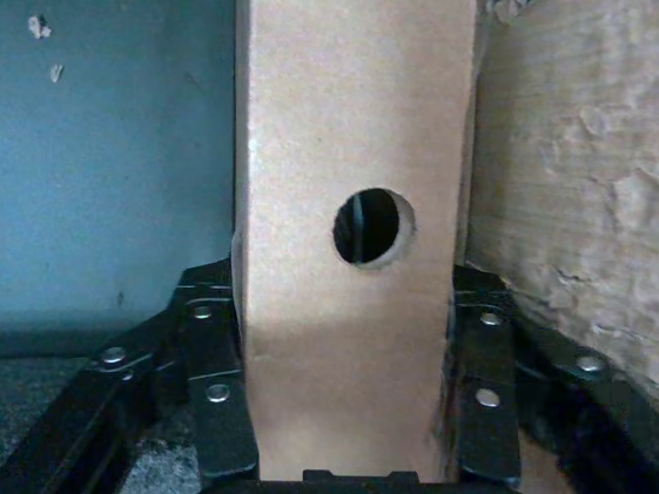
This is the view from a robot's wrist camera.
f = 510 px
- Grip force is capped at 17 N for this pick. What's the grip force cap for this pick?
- 17 N
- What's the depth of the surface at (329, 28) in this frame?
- The depth is 10.7 centimetres.
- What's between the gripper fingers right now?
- A brown cardboard box
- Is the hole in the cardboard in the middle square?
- No, the hole is round.
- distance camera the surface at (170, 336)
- It's 11.1 centimetres away.
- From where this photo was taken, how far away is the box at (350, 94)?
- I'd say 11.0 centimetres.
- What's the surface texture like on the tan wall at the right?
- Rough, with torn, peeling patches
